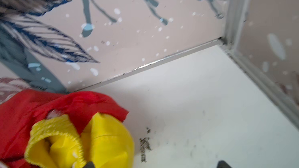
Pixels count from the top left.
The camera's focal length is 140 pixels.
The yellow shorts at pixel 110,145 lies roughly 11.4cm from the fingertips.
